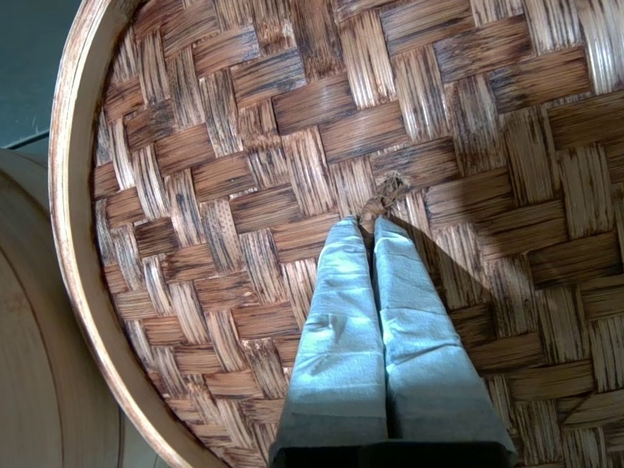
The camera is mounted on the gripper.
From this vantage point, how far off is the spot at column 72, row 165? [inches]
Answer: 6.2 inches
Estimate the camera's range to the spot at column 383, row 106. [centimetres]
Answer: 13.1 centimetres
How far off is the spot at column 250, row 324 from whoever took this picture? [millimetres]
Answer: 156 millimetres
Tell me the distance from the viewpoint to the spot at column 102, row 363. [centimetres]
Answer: 16.8 centimetres
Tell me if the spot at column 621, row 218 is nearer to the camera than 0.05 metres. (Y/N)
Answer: N
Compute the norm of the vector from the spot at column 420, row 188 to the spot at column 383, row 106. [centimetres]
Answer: 2.8 centimetres
